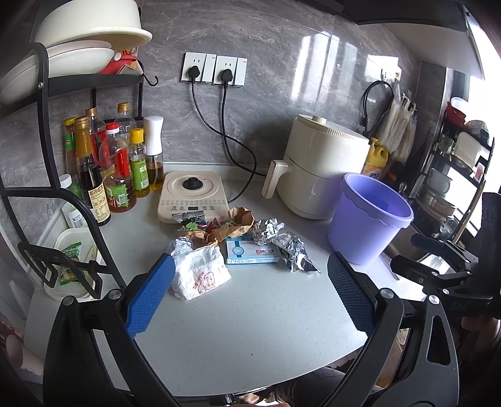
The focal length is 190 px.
(1) Which side of the cream induction cooker needs a block so the air fryer can't slide sideways into it, right or left, from the camera's view?
Options: left | right
Solution: right
(2) Starting from the middle of the photo, should the arm slide left or right to touch the empty purple bucket seen at [369, 225]?
Options: right | left
Solution: right
(3) Project the centers of the cream induction cooker and the silver foil wrapper onto the image's horizontal axis. Which end of the resulting interval, right or left, comes from the silver foil wrapper?
Options: right | left
Solution: right
(4) If the photo is trimmed a little at a time from the top, which of the silver foil wrapper or the air fryer gets cut off first?
Options: the air fryer | the silver foil wrapper
Solution: the air fryer
